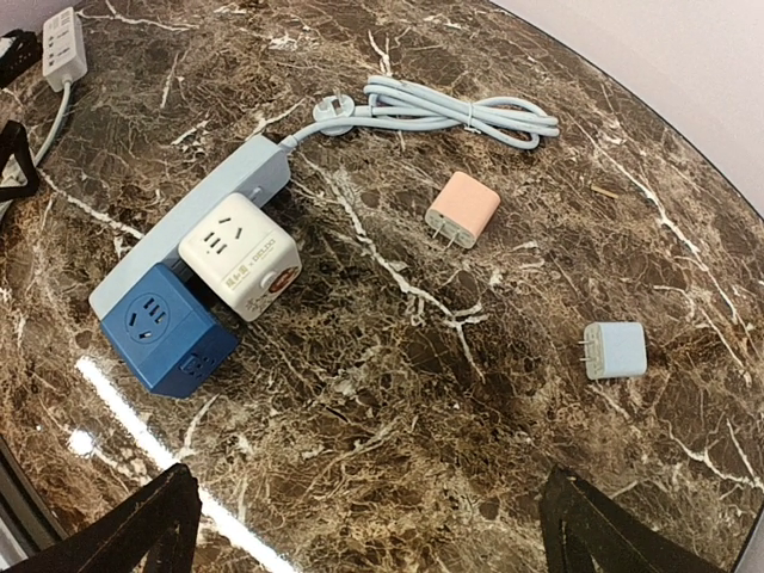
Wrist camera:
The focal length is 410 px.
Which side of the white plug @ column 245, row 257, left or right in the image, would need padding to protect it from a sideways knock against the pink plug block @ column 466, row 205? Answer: right
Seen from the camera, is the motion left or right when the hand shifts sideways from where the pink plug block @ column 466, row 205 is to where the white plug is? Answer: left
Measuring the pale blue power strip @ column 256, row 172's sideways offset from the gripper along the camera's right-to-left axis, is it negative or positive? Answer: positive
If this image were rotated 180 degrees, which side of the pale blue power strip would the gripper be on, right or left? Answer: left
